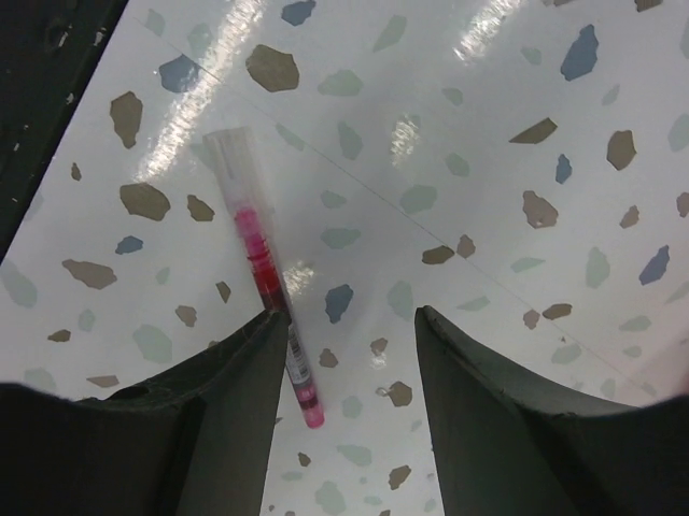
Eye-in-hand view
Q1. Tell me how far into the scene pixel [205, 66] sits, measured from the camera.
[a] 7.4cm
[b] 14.8cm
[c] 3.6cm
A1. [b] 14.8cm

Q2. Tell me how far into the scene pixel [311, 90] sits, measured from the camera.
[a] 15.4cm
[b] 8.6cm
[c] 4.8cm
[d] 27.6cm
A2. [a] 15.4cm

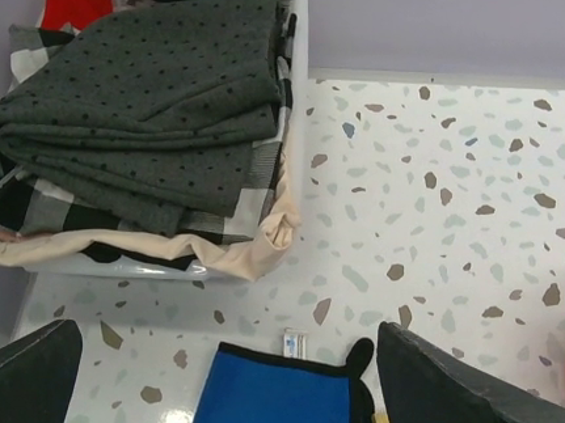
Q3. Tell me how far into the scene pixel [70, 231] sits, measured from the camera.
[a] 36.6cm
[b] 20.2cm
[c] 11.1cm
A3. [a] 36.6cm

Q4. Tell me how far into the scene pixel [392, 215] sits, measured from the camera.
[a] 98.1cm
[b] 51.3cm
[c] 26.8cm
[d] 14.0cm
A4. [b] 51.3cm

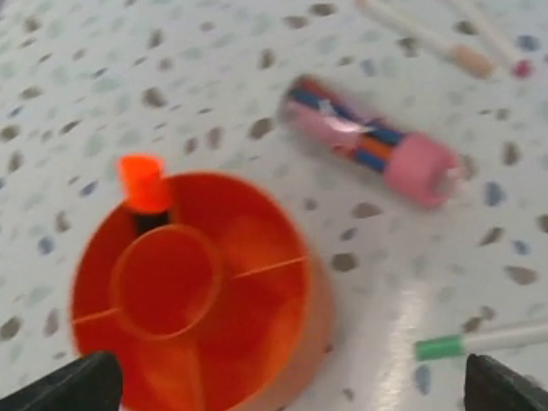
Q5. Tell me how far into the scene pixel [389, 340] sits, measured from the camera.
[a] 77.9cm
[b] 40.4cm
[c] 21.0cm
[d] 10.9cm
A5. [b] 40.4cm

Q6. Tell me how far into the scene pixel [260, 133] sits, measured from the camera.
[a] 49.2cm
[b] 96.8cm
A6. [a] 49.2cm

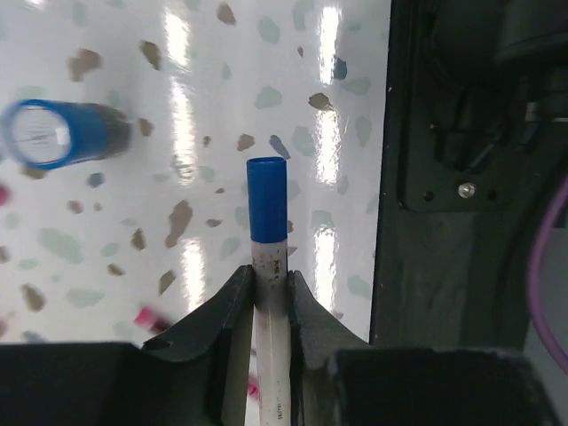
Q7. Tell me how far into the scene pixel [111, 31] sits, measured from the camera.
[a] 28.3cm
[b] 17.9cm
A7. [b] 17.9cm

Q8. Tell me how far into the scene pixel [423, 323] sits, measured from the camera.
[a] 11.5cm
[b] 5.5cm
[c] 23.7cm
A8. [c] 23.7cm

